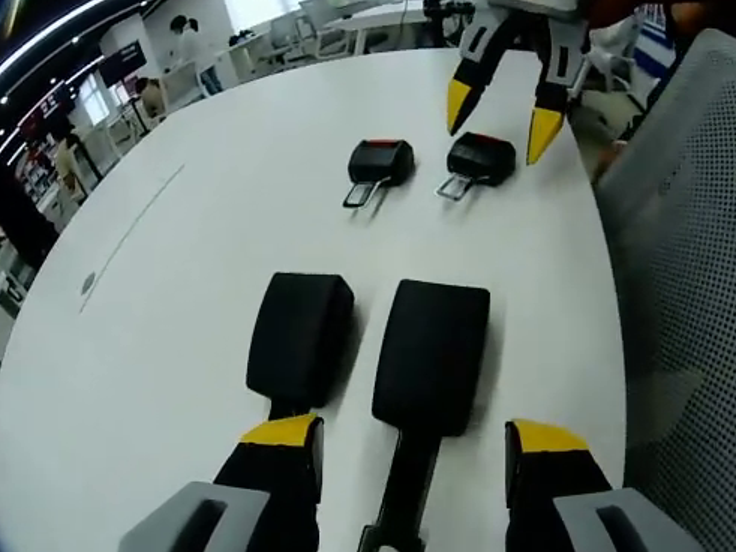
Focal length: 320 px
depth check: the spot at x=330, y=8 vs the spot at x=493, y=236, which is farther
The spot at x=330, y=8
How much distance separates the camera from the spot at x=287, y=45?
271.6 cm
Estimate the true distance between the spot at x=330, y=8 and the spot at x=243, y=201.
265.2 cm
